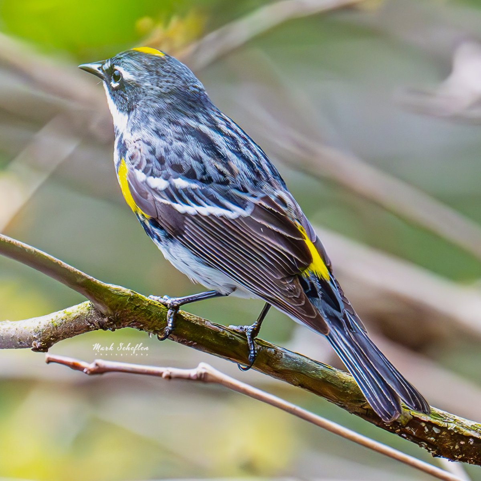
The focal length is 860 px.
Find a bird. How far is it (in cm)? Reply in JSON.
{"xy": [231, 217], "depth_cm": 22.7}
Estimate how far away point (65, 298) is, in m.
0.290
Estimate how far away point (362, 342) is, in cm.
21.1
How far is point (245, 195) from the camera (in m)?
0.229
